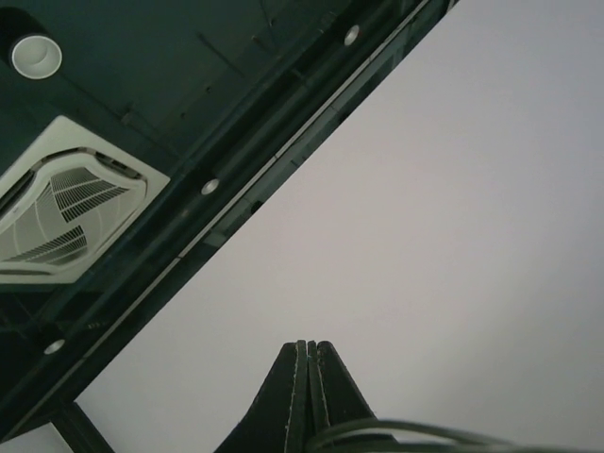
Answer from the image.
range to the spot at pixel (582, 306) - 0.53 meters
the spot at pixel (23, 409) depth estimate - 3.22 meters
the spot at pixel (397, 178) depth (from camera) - 0.59 meters
deeper object, the spot at pixel (222, 33) vs the spot at pixel (486, 416) - the spot at pixel (222, 33)
the spot at pixel (226, 142) camera depth - 2.81 meters
the spot at pixel (118, 207) distance from lens - 2.18 meters
